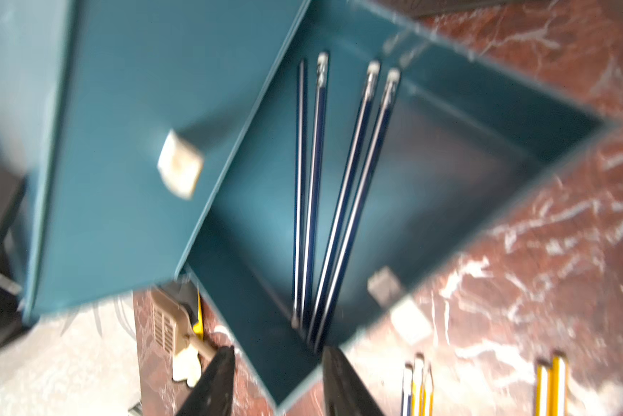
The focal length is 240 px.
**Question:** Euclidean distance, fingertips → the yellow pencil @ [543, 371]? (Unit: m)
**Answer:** 0.211 m away.

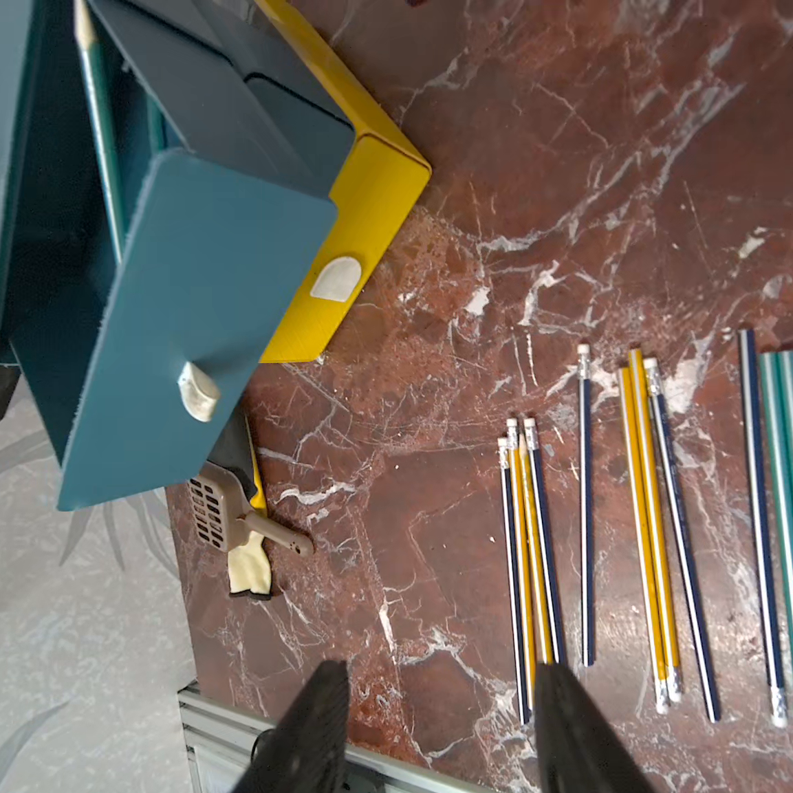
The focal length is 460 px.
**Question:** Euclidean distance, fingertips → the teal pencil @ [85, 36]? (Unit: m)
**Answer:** 0.232 m away.

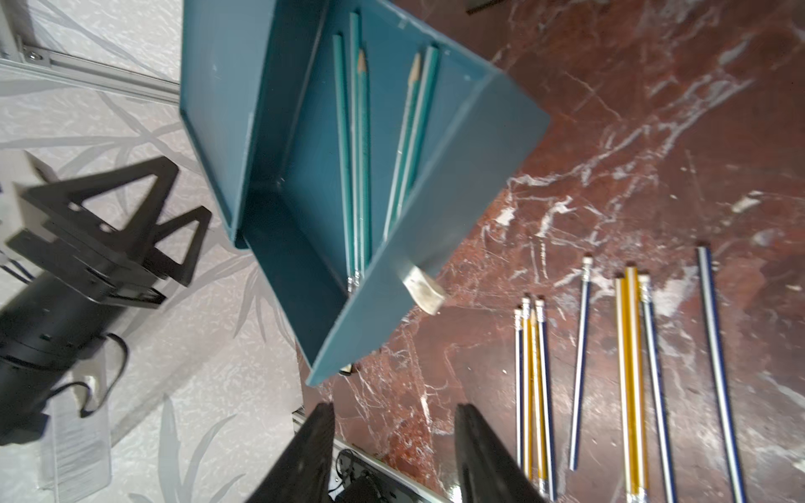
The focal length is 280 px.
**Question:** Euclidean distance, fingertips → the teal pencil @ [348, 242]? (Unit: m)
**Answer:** 0.149 m away.

